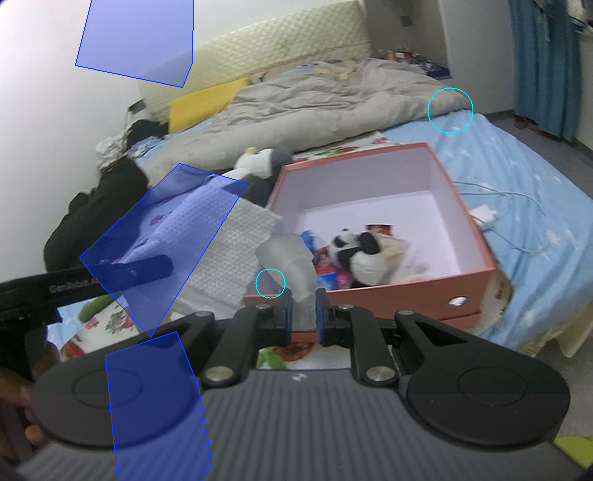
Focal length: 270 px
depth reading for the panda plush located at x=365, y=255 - 0.396 meters
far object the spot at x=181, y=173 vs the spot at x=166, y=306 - the spot at x=181, y=173
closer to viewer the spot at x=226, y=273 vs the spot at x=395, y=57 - the spot at x=226, y=273
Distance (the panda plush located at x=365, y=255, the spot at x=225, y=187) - 0.358 meters
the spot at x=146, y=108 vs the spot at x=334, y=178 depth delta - 1.313 meters
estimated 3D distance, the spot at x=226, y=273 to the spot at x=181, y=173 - 0.784 meters
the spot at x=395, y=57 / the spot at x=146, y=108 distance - 2.058 meters
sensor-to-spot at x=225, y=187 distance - 0.598 meters
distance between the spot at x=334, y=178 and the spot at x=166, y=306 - 0.452 meters
